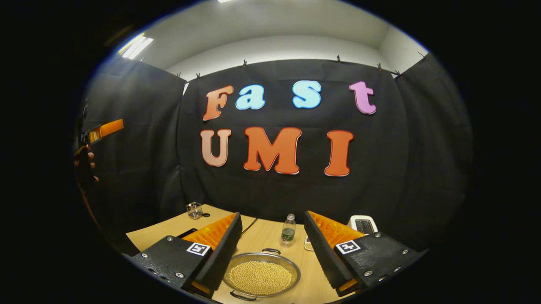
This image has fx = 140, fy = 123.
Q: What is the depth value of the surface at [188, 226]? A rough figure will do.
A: approx. 57 cm
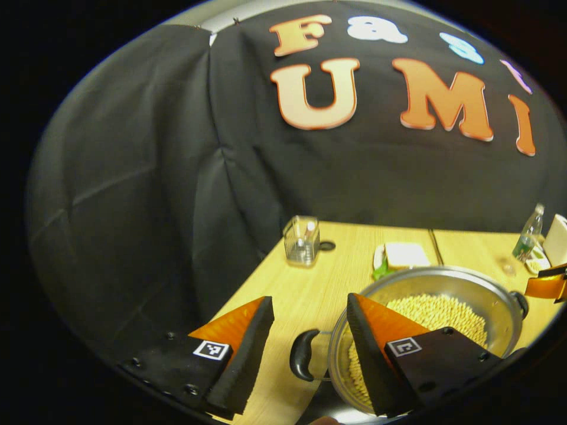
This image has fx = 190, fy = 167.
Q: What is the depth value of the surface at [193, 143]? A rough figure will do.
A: approx. 65 cm
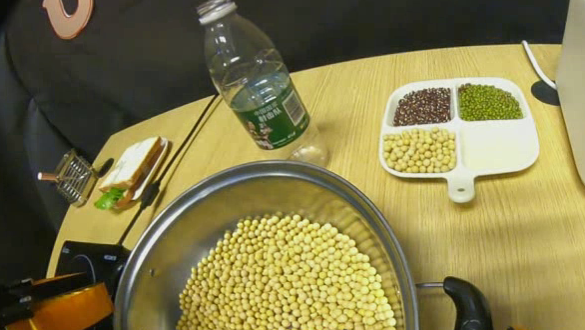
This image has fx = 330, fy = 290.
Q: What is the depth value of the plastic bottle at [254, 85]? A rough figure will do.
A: approx. 26 cm
